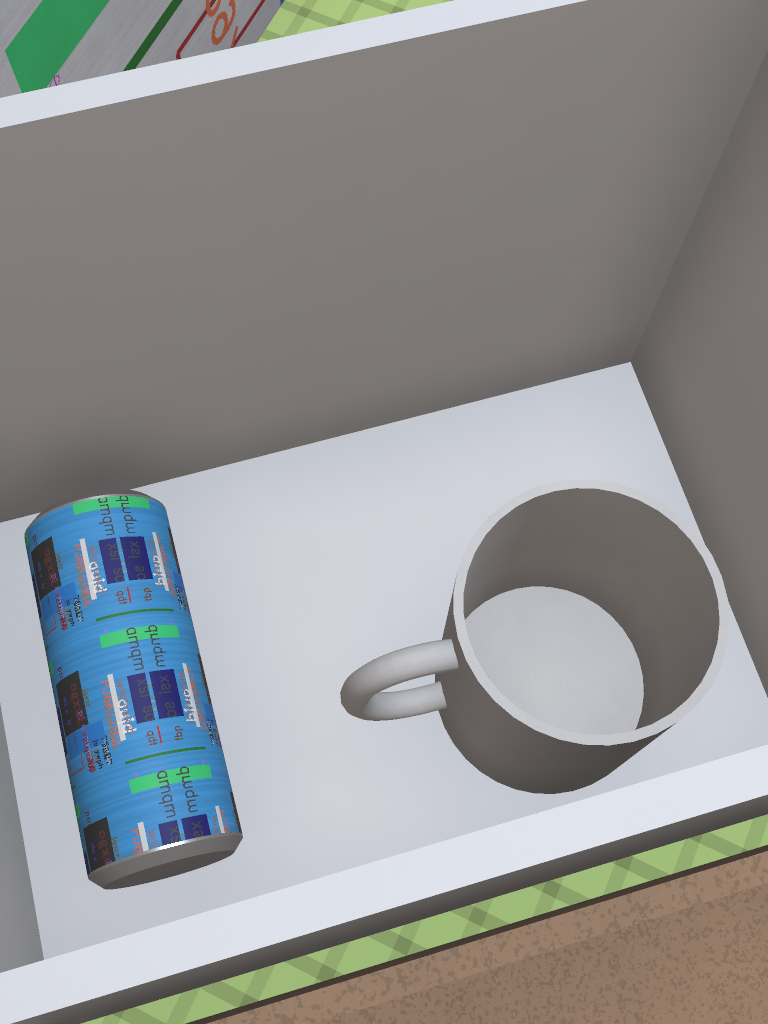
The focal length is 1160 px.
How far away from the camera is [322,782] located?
431 millimetres

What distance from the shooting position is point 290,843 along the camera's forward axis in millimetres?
423

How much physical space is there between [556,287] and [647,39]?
0.12 metres

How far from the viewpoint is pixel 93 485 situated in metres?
0.46

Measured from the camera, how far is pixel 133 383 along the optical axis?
39.5 centimetres

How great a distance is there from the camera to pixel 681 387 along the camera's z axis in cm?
44.9

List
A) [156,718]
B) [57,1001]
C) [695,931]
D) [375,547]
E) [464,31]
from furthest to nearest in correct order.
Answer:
[375,547] → [695,931] → [156,718] → [464,31] → [57,1001]

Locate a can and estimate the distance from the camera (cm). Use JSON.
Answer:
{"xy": [129, 690], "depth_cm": 38.9}

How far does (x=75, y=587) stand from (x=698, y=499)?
0.24 m

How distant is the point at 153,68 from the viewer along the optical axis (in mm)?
278

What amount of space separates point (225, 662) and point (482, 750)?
0.356 feet

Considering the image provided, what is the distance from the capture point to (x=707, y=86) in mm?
333

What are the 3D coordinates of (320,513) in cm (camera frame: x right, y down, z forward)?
(-2.6, 0.1, 47.0)

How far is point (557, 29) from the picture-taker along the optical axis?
0.29m

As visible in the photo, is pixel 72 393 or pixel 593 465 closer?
pixel 72 393

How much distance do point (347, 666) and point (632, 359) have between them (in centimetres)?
17.9

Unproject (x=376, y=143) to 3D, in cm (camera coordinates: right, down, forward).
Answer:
(-0.2, -10.0, 31.5)

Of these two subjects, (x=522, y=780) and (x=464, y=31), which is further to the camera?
(x=522, y=780)
